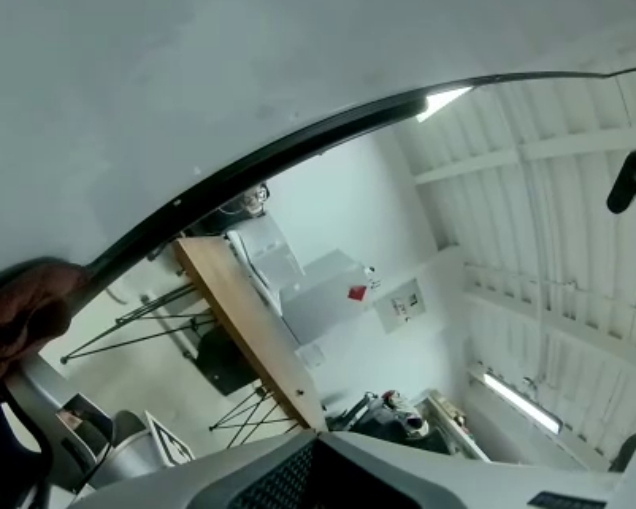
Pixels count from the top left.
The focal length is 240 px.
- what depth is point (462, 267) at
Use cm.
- 279.3 centimetres.
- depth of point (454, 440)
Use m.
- 2.403 metres.
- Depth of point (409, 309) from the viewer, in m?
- 2.690 metres.
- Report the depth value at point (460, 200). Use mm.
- 2432 millimetres.
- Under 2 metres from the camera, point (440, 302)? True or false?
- False.
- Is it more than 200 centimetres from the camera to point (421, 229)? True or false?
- True.
